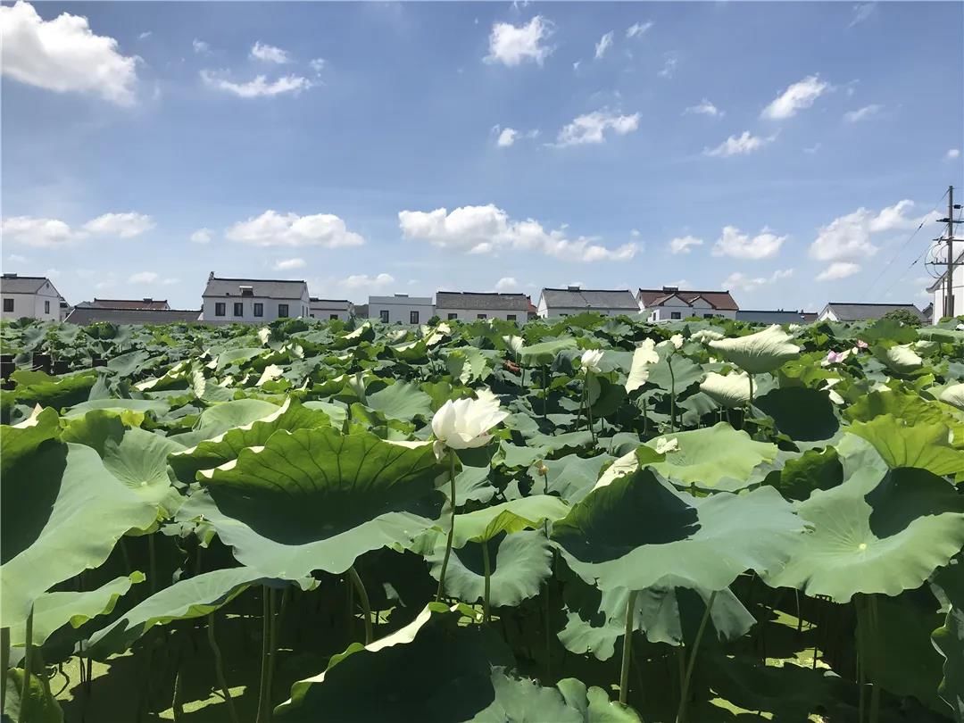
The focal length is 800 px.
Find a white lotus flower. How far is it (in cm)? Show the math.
Position in the image: (466, 423)
Edge pixels: (435, 437), (498, 407)
Size in pixels = sqrt((498 - 435)^2 + (437 - 407)^2) = 70 px
Real size: about 16.0 cm
Distance = focal length * real size / size in pixels = 800 * 16.0 / 70 = 182.9 cm
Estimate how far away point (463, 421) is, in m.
1.790
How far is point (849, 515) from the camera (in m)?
2.030
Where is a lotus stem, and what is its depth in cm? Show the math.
Position in the image: (450, 525)
Edge pixels: (436, 602), (454, 453)
Size in pixels = sqrt((454 - 436)^2 + (602 - 453)^2) = 150 px
Real size: about 35.6 cm
Distance = focal length * real size / size in pixels = 800 * 35.6 / 150 = 189.9 cm
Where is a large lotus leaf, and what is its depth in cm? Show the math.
Position in the image: (318, 498)
Edge pixels: (179, 516), (445, 473)
Size in pixels = sqrt((445 - 179)^2 + (516 - 473)^2) = 269 px
Real size: about 59.8 cm
Distance = focal length * real size / size in pixels = 800 * 59.8 / 269 = 177.8 cm
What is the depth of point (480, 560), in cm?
236.3
